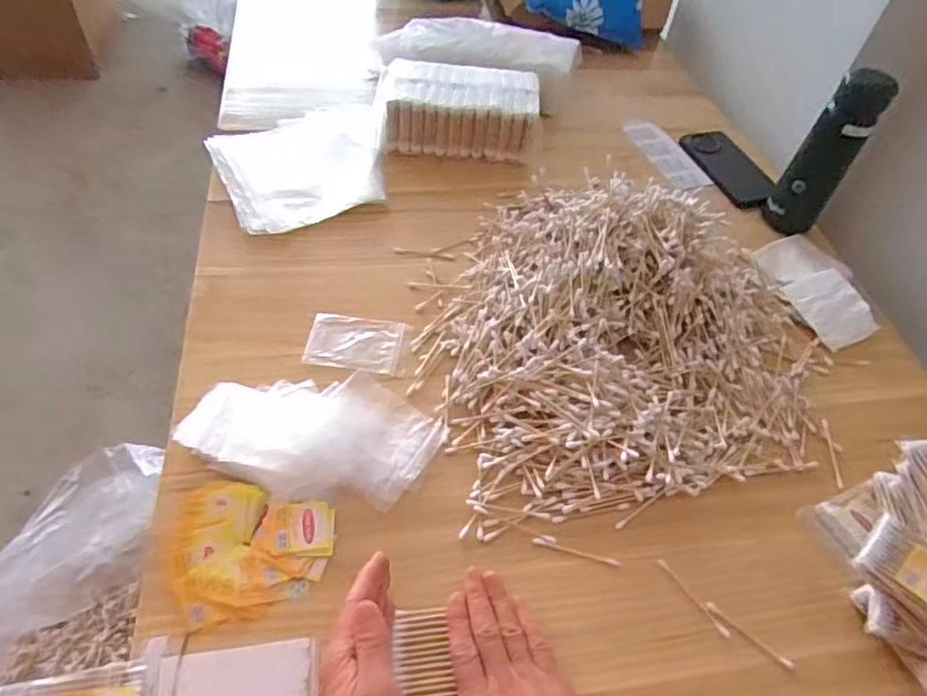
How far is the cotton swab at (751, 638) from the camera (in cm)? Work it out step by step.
Edge pixels: (704, 604), (794, 670)
True span ≈ 8.2 cm
Span in the image = √((794 - 704)² + (670 - 604)²) = 112 px
Focal length ≈ 600 px
Distance = focal length × true span / span in the image = 600 × 8.2 / 112 = 43.9 cm
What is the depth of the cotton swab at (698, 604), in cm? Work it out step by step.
Edge pixels: (657, 560), (729, 638)
True span ≈ 8.1 cm
Span in the image = √((729 - 657)² + (638 - 560)²) = 106 px
Distance = focal length × true span / span in the image = 600 × 8.1 / 106 = 45.8 cm
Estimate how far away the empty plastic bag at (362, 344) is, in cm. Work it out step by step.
Edge pixels: (307, 337), (406, 351)
True span ≈ 9.6 cm
Span in the image = √((406 - 307)² + (351 - 337)²) = 100 px
Distance = focal length × true span / span in the image = 600 × 9.6 / 100 = 57.6 cm
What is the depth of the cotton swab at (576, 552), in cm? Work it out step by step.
Edge pixels: (531, 539), (620, 566)
True span ≈ 7.2 cm
Span in the image = √((620 - 531)² + (566 - 539)²) = 93 px
Distance = focal length × true span / span in the image = 600 × 7.2 / 93 = 46.5 cm
